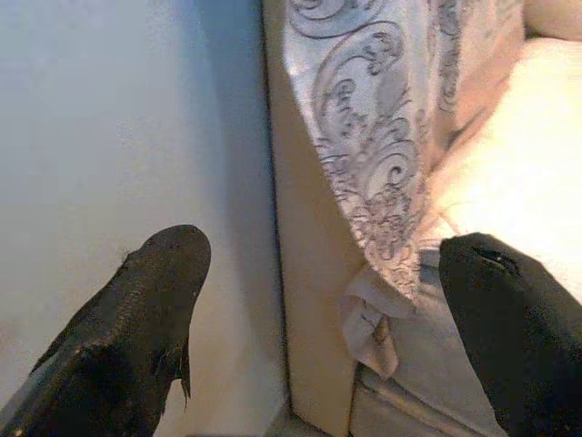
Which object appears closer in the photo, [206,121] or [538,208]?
[206,121]

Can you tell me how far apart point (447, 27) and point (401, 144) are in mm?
188

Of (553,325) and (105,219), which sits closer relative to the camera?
(553,325)

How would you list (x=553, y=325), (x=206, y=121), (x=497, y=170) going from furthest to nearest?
(x=497, y=170) → (x=206, y=121) → (x=553, y=325)

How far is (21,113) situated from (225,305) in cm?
31.8

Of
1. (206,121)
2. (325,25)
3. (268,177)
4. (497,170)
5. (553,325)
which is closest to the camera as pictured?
(553,325)

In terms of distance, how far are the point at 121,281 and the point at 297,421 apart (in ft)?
2.84

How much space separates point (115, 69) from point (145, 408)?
253mm

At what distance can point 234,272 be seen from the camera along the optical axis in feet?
1.53

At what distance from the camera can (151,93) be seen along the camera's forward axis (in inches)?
11.30

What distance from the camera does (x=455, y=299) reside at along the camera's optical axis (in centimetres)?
9.3

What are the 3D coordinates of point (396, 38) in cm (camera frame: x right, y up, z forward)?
(8.7, 15.0, 30.6)

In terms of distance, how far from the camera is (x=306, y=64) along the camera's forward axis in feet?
0.91

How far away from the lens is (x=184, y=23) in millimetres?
288

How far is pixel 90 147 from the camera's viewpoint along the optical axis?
26.2 cm

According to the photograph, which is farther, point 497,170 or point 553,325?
point 497,170

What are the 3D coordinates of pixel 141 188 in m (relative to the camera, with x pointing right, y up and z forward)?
(-0.127, 0.026, 0.311)

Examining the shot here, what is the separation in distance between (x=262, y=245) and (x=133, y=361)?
437mm

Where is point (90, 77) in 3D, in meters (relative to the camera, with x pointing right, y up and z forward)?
(-0.134, 0.094, 0.244)

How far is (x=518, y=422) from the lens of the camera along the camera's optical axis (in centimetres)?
7.0

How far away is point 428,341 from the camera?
49.9cm

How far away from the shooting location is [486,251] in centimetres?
8.2
